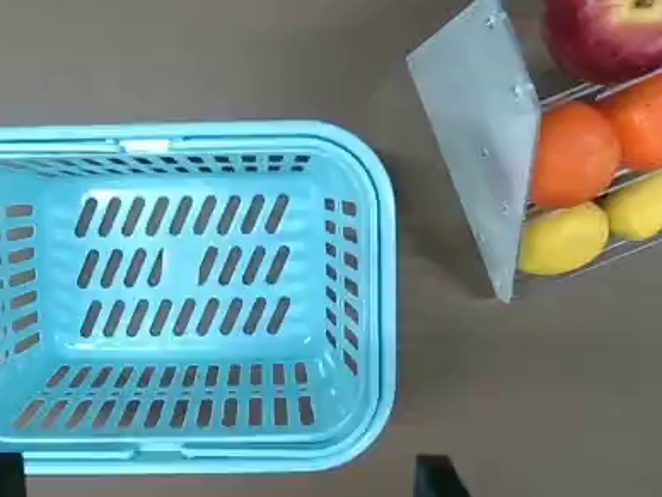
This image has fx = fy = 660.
In gripper terms, how much left/right and up/down until the tool tip points at the apple at [625, 2]?
Right by 0.195 meters and up by 0.154 meters
How far should I advance the hand so its fingertips are level with the apple at [625, 2]?
0.209 meters
